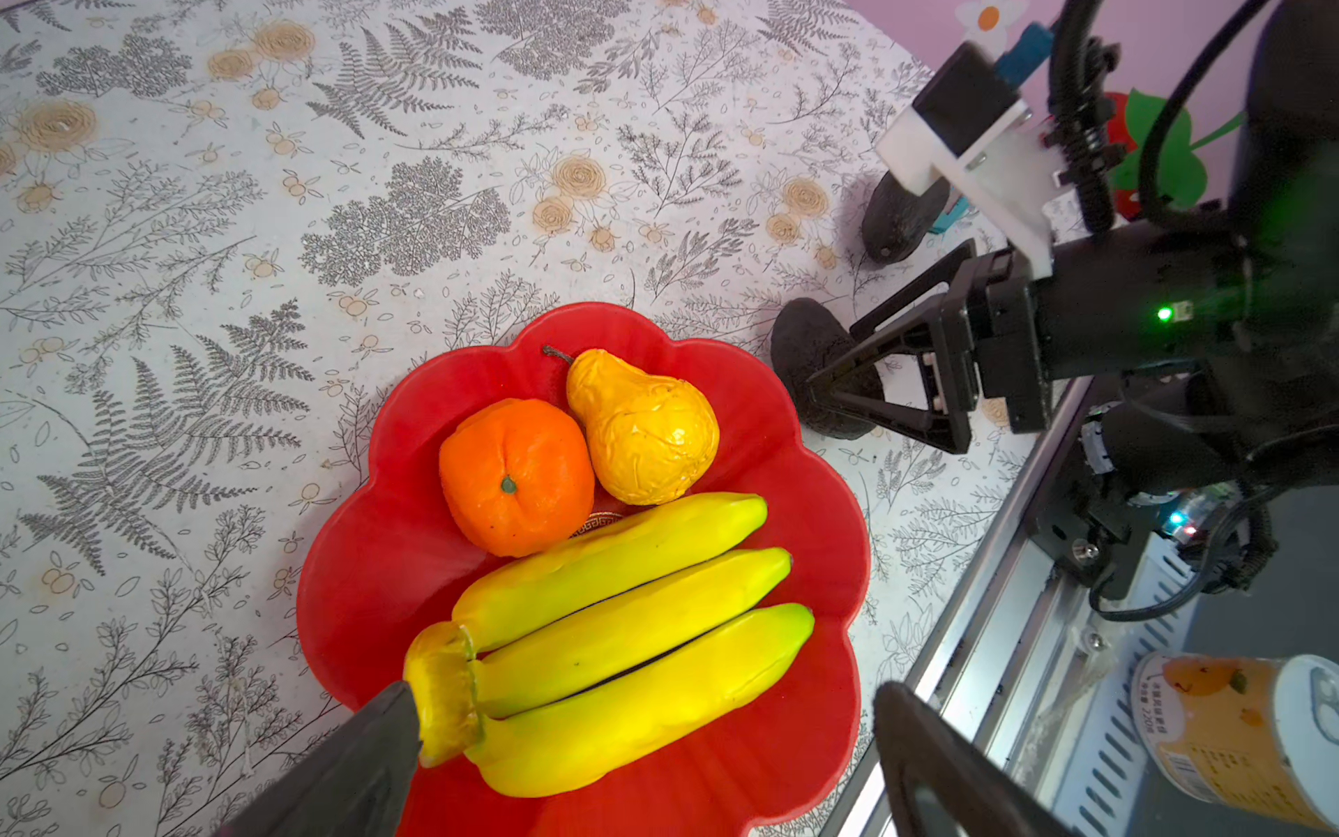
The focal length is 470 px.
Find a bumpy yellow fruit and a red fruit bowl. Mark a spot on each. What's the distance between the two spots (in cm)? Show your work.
Bumpy yellow fruit: pixel (653, 431), depth ≈ 22.0 cm
Red fruit bowl: pixel (392, 562), depth ≈ 21.5 cm
Difference in the image plane ≈ 13.1 cm
Depth difference = 22.0 - 21.5 = 0.5 cm
Distance = √(difference in the image plane² + depth difference²) = √(13.1² + 0.5²) = 13.1 cm
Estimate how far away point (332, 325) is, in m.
0.28
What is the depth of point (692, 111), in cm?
39.3
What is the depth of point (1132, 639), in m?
0.29
